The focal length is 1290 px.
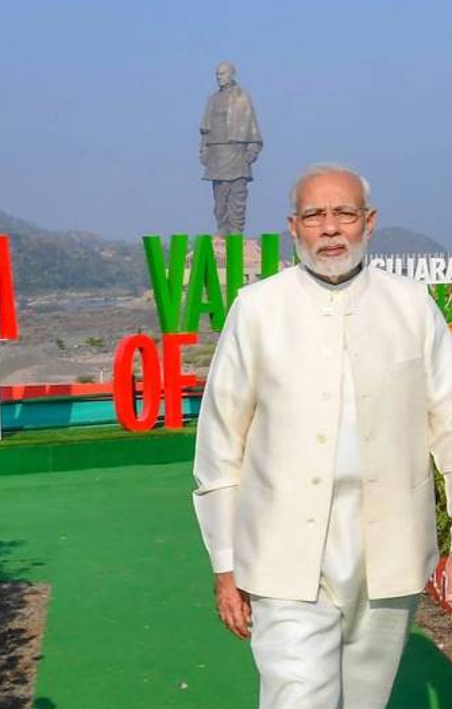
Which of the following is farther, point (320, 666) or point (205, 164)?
point (205, 164)

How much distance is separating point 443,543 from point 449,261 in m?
14.2

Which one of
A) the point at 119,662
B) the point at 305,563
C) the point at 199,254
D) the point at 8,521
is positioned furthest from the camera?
the point at 199,254

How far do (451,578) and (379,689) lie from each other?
368 mm

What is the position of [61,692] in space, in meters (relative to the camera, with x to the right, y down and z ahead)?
(-0.65, 1.33, 5.02)

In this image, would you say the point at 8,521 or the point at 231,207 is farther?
the point at 231,207

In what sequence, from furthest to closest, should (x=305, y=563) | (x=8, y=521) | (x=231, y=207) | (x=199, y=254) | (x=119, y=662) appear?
(x=231, y=207) → (x=199, y=254) → (x=8, y=521) → (x=119, y=662) → (x=305, y=563)

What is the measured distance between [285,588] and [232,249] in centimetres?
1137

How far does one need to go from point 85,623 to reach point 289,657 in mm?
3067

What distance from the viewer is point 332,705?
315 centimetres

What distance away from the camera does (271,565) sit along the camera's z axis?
315 centimetres

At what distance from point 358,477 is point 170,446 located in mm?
8465

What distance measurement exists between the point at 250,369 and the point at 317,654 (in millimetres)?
726

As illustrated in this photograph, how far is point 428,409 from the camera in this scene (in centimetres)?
335

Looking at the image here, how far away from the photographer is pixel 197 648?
5591 millimetres

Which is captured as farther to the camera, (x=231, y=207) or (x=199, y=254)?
(x=231, y=207)

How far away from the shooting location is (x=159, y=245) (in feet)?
45.2

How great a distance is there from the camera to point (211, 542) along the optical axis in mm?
3315

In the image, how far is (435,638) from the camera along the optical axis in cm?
564

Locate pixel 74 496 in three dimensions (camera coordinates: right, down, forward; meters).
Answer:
(-1.14, 1.07, 9.69)

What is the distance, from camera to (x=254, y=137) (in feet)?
184

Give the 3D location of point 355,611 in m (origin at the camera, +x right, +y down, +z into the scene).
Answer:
(0.32, 0.64, 3.23)

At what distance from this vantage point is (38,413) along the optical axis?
1698 centimetres
